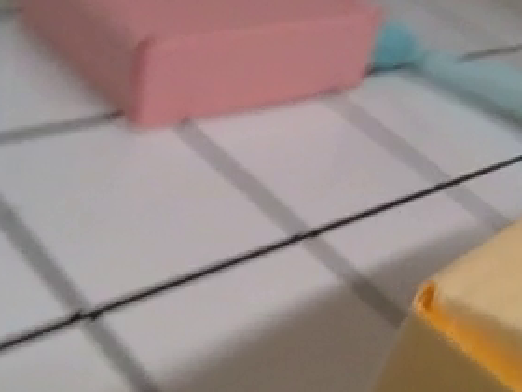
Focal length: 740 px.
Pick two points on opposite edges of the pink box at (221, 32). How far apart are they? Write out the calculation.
True size ~ 17.1 cm
Edge pixels: (34, 32), (375, 32)
Size in pixels = 375 - 34 = 341 px
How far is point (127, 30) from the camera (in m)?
0.30
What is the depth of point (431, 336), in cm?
7.8
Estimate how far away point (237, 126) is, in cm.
34.8
